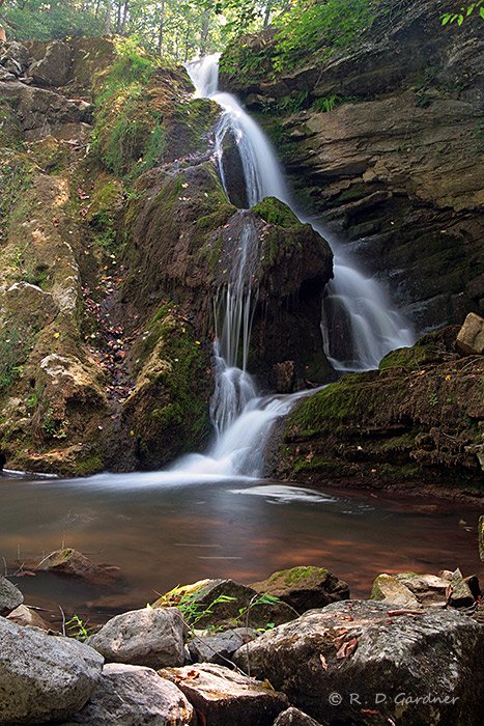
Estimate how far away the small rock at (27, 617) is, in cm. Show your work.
Edges: (13, 610), (47, 630)
Physical size ≈ 19.5 cm
Size in the image = √((47 − 13)² + (630 − 610)²) = 39 px
Focal length ≈ 550 px
Depth = focal length × physical size ÷ size in the image = 550 × 19.5 ÷ 39 = 275.0 cm
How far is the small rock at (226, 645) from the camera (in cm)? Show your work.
Edges: (187, 644), (255, 637)
Physical size ≈ 29.4 cm
Size in the image = √((255 − 187)² + (644 − 637)²) = 68 px
Depth = focal length × physical size ÷ size in the image = 550 × 29.4 ÷ 68 = 237.8 cm
